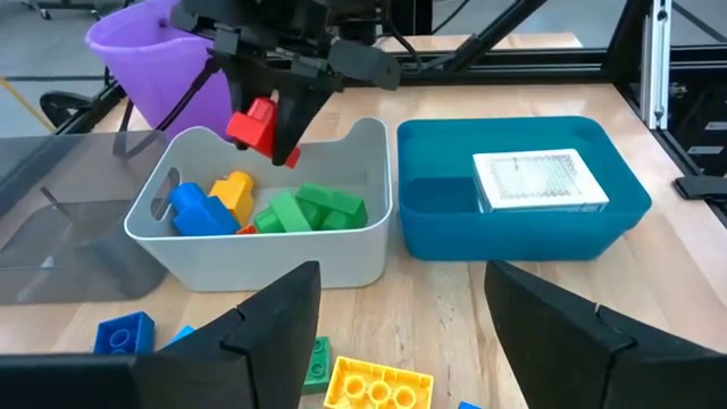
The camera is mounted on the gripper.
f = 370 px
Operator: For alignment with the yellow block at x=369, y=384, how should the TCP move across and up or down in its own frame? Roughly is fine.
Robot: left 8 mm, then down 132 mm
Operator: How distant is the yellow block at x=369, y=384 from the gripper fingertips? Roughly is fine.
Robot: 158 mm
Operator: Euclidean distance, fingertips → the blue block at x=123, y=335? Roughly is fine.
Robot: 260 mm
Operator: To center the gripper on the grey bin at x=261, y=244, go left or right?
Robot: left
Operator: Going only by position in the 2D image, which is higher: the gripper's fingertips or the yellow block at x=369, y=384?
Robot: the gripper's fingertips
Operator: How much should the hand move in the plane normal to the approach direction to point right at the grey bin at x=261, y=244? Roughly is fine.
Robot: left 83 mm, then down 55 mm
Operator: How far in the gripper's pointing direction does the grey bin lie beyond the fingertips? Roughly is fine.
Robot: 134 mm
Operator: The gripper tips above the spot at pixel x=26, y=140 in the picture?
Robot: no
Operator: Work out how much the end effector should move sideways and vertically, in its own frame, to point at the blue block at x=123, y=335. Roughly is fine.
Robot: left 191 mm, then down 126 mm
